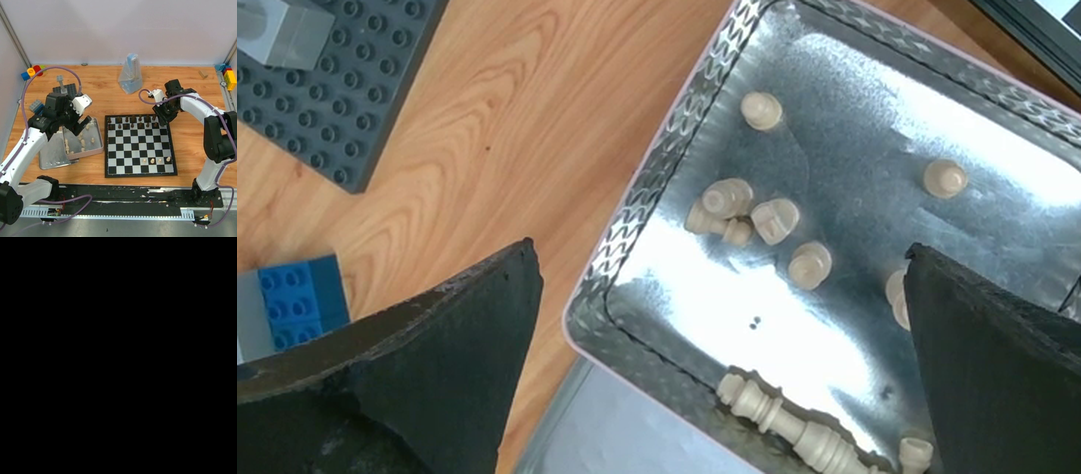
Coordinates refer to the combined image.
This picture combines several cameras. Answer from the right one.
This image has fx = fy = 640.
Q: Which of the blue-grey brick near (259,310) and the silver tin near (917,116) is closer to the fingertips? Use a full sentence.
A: When the silver tin near (917,116) and the blue-grey brick near (259,310) are compared by distance to the fingertips, the closer is the silver tin.
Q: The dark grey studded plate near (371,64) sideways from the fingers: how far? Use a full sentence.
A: The sideways correction needed to align the end effector with the dark grey studded plate near (371,64) is 18.2 cm left.
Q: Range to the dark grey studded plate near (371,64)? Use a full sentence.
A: The image puts the dark grey studded plate near (371,64) at a depth of 32.5 cm.
